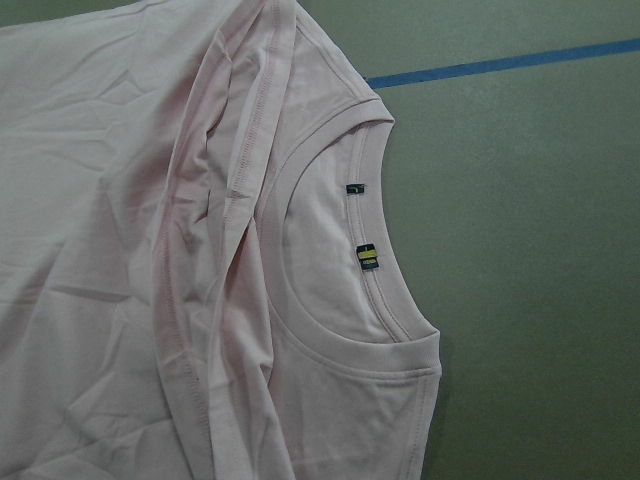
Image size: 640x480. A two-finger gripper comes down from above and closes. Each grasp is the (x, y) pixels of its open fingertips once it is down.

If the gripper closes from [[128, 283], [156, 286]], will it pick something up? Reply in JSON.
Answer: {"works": false, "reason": "slips"}

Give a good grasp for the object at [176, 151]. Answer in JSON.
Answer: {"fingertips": [[167, 148], [198, 149]]}

